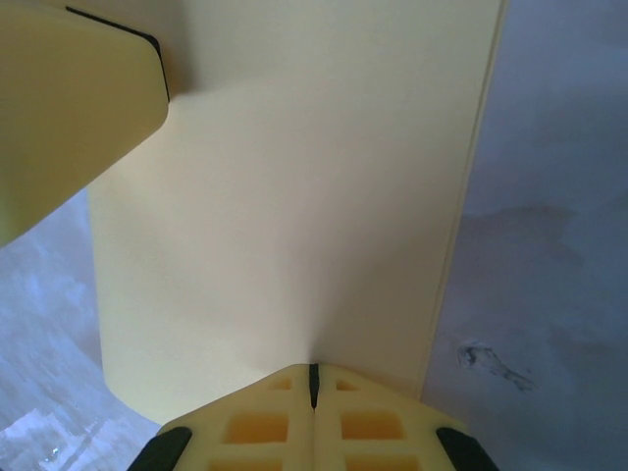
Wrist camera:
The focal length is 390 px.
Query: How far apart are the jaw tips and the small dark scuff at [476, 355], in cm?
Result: 3.9cm.
